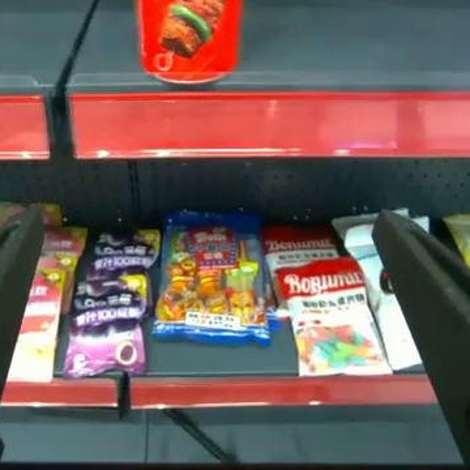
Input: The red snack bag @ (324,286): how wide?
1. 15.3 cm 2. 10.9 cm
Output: 2
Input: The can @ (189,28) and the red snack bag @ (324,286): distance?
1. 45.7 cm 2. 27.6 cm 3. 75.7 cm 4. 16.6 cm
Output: 1
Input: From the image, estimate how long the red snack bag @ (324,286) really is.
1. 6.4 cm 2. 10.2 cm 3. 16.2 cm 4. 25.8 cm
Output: 3
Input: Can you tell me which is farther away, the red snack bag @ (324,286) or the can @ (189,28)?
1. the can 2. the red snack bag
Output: 2
